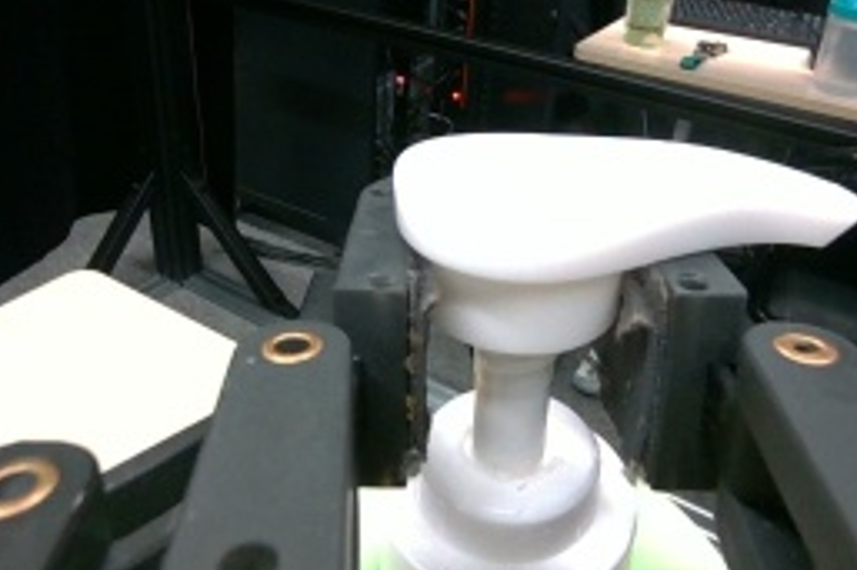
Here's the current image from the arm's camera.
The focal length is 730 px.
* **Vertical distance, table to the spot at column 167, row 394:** 0 mm
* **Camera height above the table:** 441 mm
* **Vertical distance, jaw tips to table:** 385 mm
